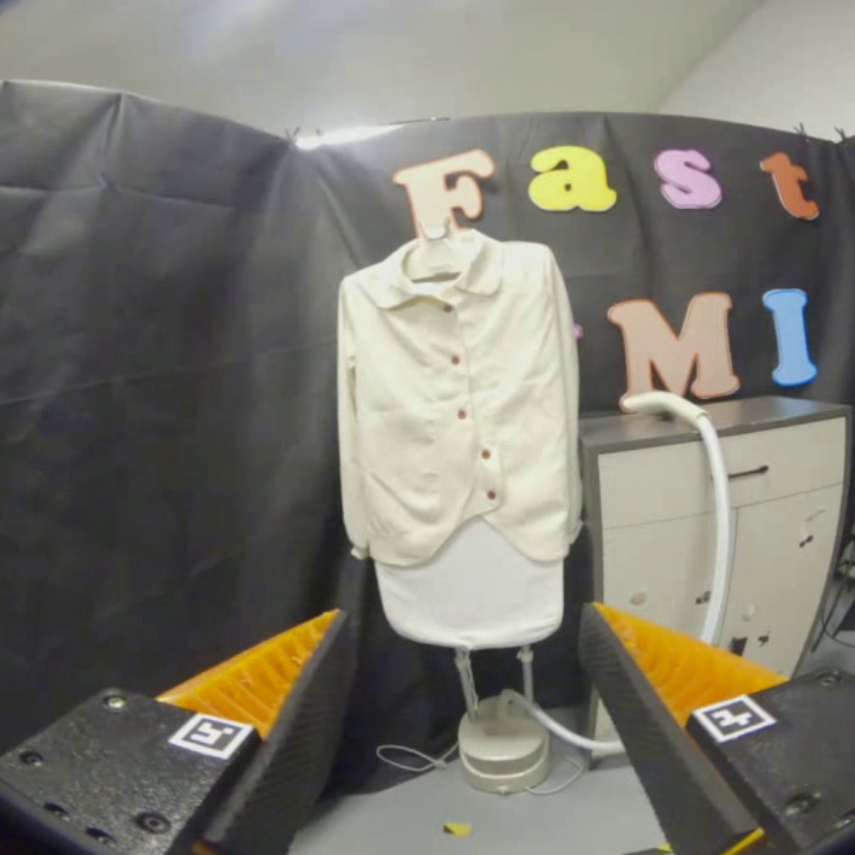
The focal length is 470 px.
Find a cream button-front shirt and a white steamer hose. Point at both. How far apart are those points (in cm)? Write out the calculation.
Cream button-front shirt: at (460, 342), depth ≈ 76.1 cm
White steamer hose: at (649, 404), depth ≈ 88.9 cm
Difference in the image plane ≈ 39.3 cm
Depth difference = 88.9 - 76.1 = 12.8 cm
Distance = √(difference in the image plane² + depth difference²) = √(39.3² + 12.8²) = 41.3 cm
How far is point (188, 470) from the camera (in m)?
0.677
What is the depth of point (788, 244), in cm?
99.4
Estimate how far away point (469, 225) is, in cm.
104.3
